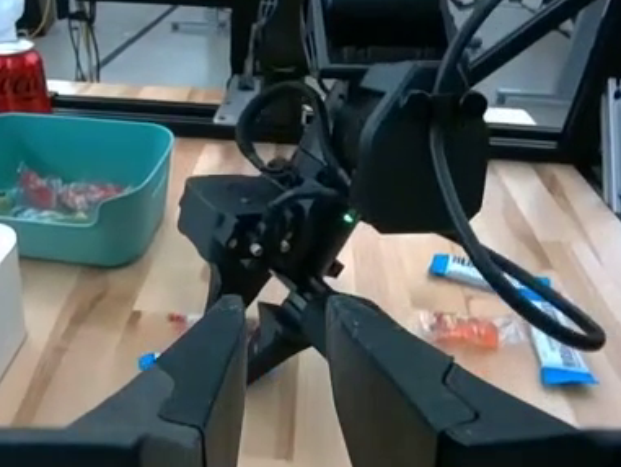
<question>For the spot at pixel (436,319) and the spot at pixel (132,413), which is farther from the camera?</question>
<answer>That's the spot at pixel (436,319).</answer>
<question>For the spot at pixel (279,72) and the spot at pixel (136,294), which is farther from the camera?</question>
<answer>That's the spot at pixel (279,72).</answer>
<question>For the spot at pixel (422,395) and the spot at pixel (349,360), which is farther from the camera?</question>
<answer>That's the spot at pixel (349,360).</answer>
<question>Work out how far the spot at pixel (427,412) is from the camera's viewpoint. Report lengths in m. Round it.</question>
<answer>The camera is 0.06 m from the spot at pixel (427,412).</answer>
<question>Estimate the true distance between the spot at pixel (422,395) and the spot at pixel (279,72). Report lengths in m. Round it.</question>
<answer>My estimate is 0.59 m.</answer>
